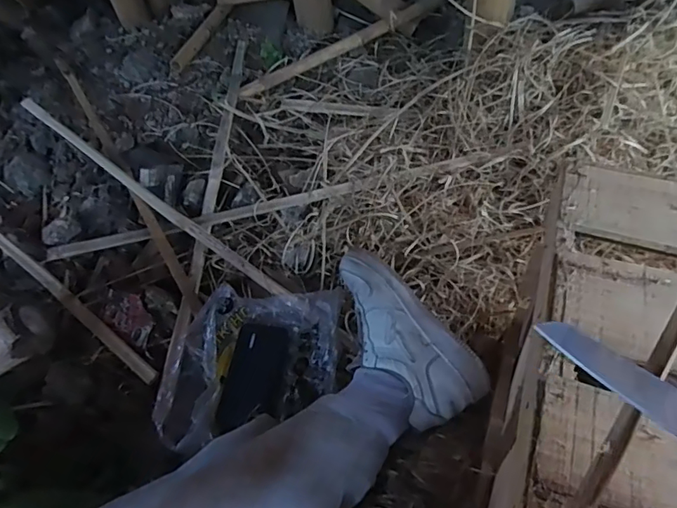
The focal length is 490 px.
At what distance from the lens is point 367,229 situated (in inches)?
34.82

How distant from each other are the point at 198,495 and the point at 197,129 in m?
0.836

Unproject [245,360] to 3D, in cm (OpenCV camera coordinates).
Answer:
(-14.3, 16.3, 75.5)

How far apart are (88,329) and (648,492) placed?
31.95 inches

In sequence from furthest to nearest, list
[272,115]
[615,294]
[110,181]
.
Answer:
[272,115] → [110,181] → [615,294]

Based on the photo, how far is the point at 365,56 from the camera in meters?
1.224

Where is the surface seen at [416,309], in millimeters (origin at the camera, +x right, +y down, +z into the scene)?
(106, 76, 671)

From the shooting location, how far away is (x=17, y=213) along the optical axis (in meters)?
0.983

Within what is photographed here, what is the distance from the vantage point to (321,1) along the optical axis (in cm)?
123.3

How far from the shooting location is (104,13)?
4.489ft

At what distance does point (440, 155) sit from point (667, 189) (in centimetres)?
52.3

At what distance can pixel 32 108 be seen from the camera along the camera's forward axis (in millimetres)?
1056

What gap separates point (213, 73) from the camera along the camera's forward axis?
1.207m

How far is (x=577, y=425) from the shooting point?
0.302 meters

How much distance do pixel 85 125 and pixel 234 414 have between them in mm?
804

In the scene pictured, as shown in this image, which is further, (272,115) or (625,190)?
(272,115)

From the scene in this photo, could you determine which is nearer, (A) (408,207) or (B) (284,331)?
(B) (284,331)

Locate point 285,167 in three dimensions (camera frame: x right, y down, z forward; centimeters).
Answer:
(-10.8, -17.5, 100.4)

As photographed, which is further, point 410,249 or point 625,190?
point 410,249

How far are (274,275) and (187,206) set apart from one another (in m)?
0.240

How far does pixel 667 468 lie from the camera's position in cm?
28.2

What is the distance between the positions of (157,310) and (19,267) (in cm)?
29.9

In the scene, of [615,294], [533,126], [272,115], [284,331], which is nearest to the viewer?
[615,294]
